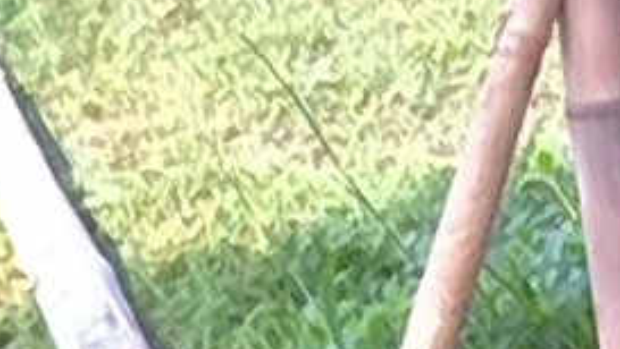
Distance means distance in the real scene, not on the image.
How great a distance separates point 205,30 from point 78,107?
1.032ft

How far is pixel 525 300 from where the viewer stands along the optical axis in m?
1.186

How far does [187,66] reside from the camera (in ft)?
6.993

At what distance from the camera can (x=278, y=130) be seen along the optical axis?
191.8 centimetres

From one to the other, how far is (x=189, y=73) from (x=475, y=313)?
102.7 cm

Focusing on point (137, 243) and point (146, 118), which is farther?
point (146, 118)

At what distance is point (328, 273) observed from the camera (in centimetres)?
139.5

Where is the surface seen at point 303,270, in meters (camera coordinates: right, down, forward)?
(-0.006, 0.088, 1.412)

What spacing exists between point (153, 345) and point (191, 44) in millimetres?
896

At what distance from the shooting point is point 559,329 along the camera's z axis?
3.858ft

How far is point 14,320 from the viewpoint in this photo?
155.2cm

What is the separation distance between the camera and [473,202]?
3.482 feet

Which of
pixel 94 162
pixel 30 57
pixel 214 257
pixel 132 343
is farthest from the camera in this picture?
pixel 30 57

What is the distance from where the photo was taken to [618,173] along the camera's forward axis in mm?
1092

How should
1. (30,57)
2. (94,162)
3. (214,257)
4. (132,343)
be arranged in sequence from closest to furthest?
(132,343) < (214,257) < (94,162) < (30,57)

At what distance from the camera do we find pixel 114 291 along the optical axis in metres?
1.494

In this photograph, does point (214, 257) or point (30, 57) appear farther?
point (30, 57)

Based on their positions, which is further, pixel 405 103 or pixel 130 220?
pixel 405 103

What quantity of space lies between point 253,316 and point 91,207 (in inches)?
14.00

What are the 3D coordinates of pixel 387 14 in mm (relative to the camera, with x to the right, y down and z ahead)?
(112, -232, 2230)

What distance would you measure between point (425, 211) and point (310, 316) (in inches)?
11.44

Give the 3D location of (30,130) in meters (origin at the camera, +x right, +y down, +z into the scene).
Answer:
(-0.337, -0.054, 1.913)

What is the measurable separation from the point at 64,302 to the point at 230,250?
0.220 m
